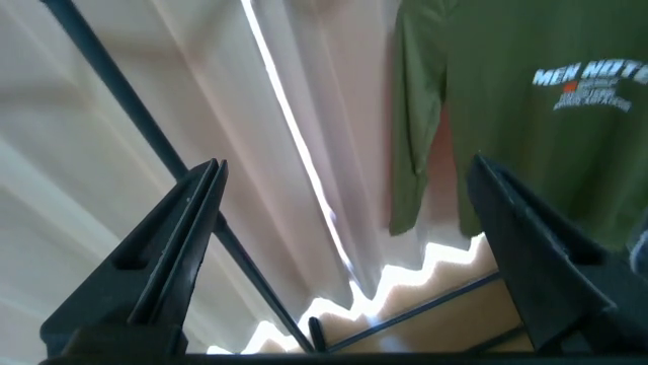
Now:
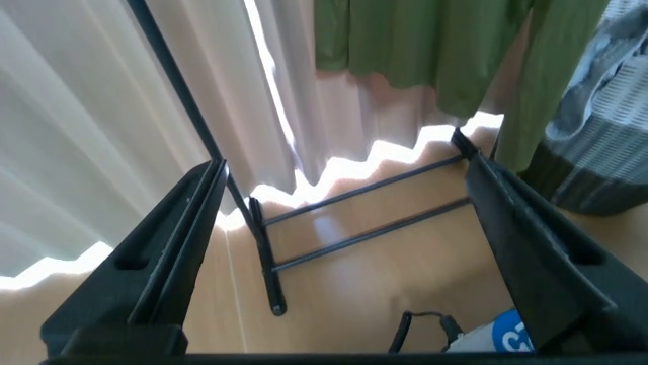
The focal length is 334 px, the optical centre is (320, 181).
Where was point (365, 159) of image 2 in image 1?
[420, 267]
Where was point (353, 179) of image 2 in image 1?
[410, 286]
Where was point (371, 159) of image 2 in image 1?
[426, 266]
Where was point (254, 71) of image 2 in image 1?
[316, 223]
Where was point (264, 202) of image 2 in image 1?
[323, 321]
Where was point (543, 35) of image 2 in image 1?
[628, 217]
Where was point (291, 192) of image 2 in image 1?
[348, 307]
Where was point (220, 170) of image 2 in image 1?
on the gripper
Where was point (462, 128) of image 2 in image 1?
hidden
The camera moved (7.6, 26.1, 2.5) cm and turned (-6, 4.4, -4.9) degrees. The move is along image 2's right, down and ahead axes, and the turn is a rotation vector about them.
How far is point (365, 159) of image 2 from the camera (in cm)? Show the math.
Match in image 1: (420, 267)
Lens distortion: small
With the camera's turn undone = (420, 267) rotated by (6, -4.4, 4.9) degrees = (385, 236)
Shift in y = 236 - 159 = 77 px
Pixels from centre = 236 - 181 = 55 px
Depth = (focal length × move down - pixels from centre × move ahead) / shift = (334 × 26.1 - 55 × 2.5) / 77 = (8717.4 - 137.5) / 77 = 8579.9 / 77 = 111.4 cm
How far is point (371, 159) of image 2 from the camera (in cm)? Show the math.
Match in image 1: (426, 266)
Lens distortion: small
With the camera's turn undone = (426, 266) rotated by (6, -4.4, 4.9) degrees = (391, 236)
Shift in y = 236 - 159 = 77 px
Pixels from centre = 236 - 181 = 55 px
Depth = (focal length × move down - pixels from centre × move ahead) / shift = (334 × 26.1 - 55 × 2.5) / 77 = (8717.4 - 137.5) / 77 = 8579.9 / 77 = 111.4 cm
